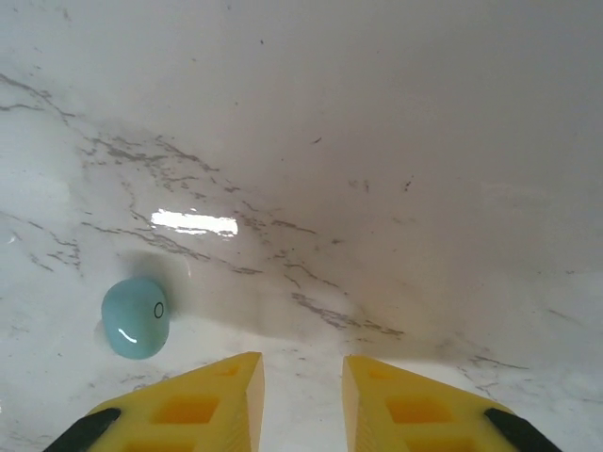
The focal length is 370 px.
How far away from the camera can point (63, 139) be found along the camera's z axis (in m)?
0.084

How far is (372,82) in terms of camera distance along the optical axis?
0.221 feet

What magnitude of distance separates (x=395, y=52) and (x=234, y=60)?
0.098 ft

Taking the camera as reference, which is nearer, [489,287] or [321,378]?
[489,287]

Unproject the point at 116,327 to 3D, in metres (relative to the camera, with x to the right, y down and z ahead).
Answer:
(-0.046, 0.025, 0.090)

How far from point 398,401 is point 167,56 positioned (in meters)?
0.080

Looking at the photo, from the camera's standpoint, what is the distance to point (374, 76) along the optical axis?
0.067 meters

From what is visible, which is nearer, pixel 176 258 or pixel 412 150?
pixel 412 150

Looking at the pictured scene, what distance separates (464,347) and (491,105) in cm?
5.9

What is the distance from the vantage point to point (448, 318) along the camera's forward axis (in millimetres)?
89

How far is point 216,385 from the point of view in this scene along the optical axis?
0.072m

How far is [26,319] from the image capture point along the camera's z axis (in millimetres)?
115

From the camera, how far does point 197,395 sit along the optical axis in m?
0.070

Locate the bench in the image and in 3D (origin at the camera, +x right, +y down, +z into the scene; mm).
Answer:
[396,140], at (18, -17, 72)

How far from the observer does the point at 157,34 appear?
0.070 m

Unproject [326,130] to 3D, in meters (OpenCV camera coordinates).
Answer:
(0.005, -0.019, 0.073)

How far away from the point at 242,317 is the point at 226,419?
40 mm
